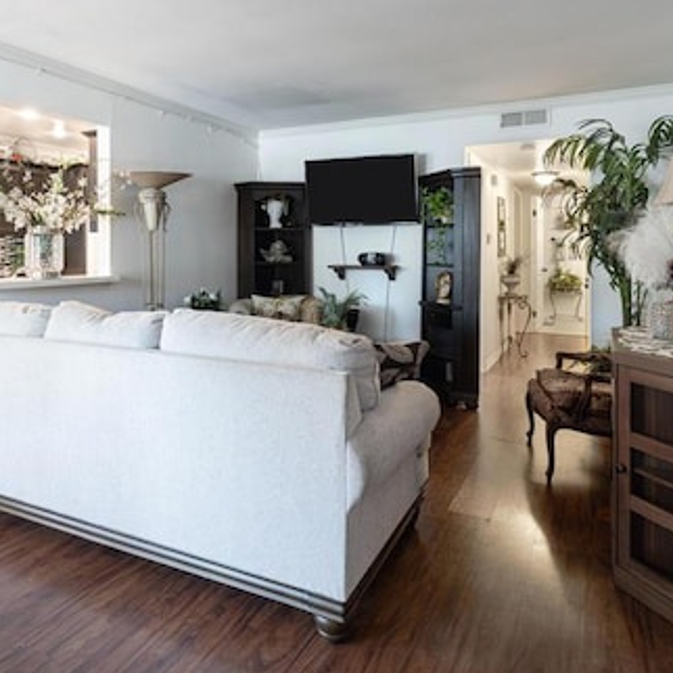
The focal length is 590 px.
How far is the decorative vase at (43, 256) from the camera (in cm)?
403.9
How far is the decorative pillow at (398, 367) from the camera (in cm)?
307.6
